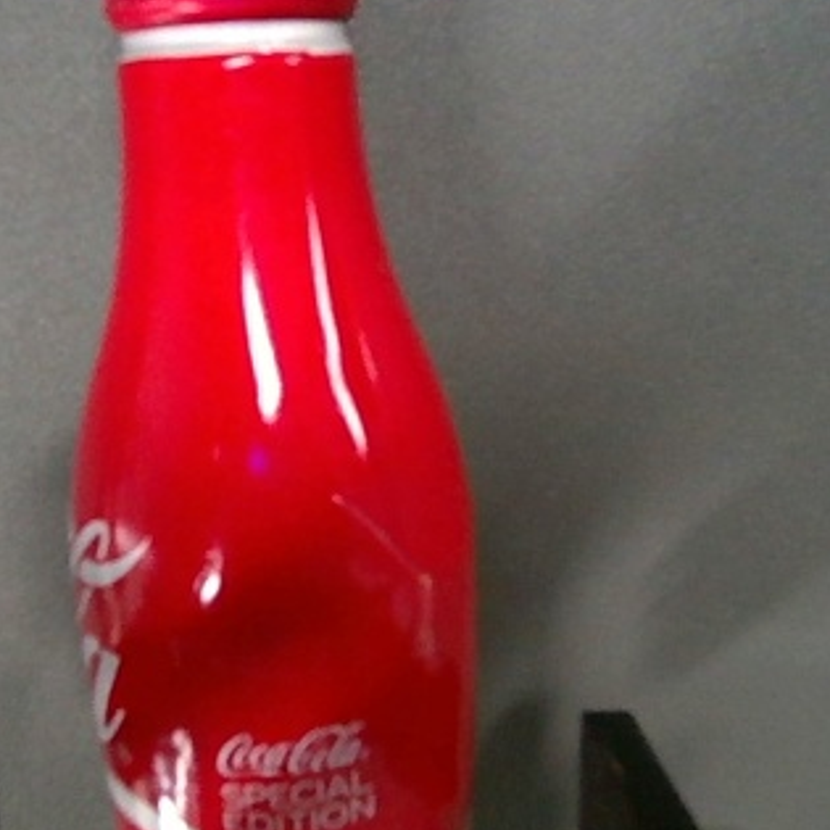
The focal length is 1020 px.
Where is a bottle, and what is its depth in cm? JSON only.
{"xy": [270, 533], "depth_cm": 11.0}
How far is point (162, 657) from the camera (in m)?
0.11
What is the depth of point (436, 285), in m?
0.15
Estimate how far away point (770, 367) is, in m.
0.15
